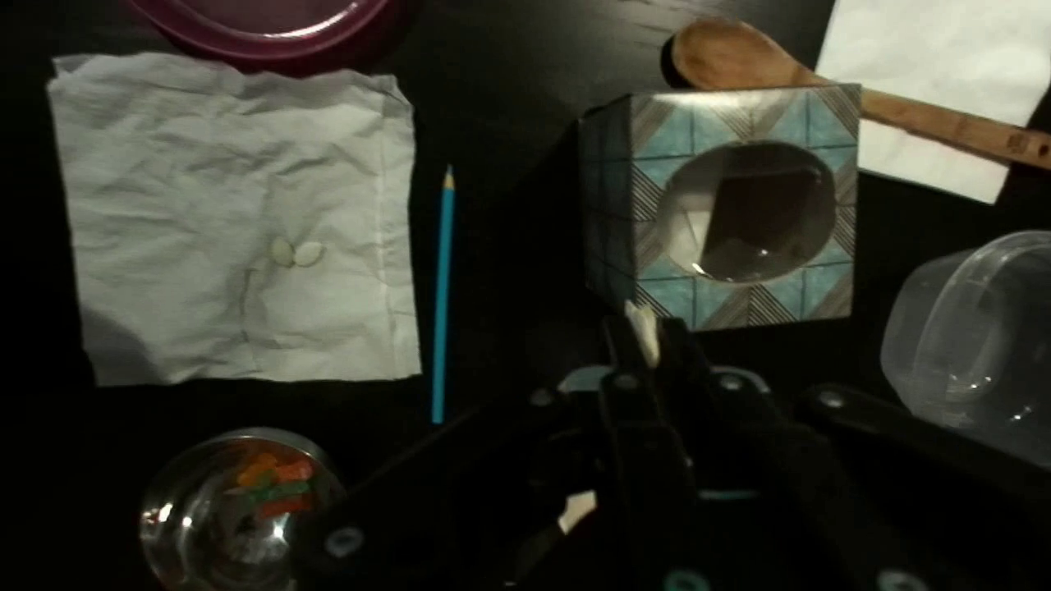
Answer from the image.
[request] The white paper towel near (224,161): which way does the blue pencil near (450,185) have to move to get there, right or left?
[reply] left
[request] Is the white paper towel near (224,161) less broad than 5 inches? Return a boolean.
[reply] False
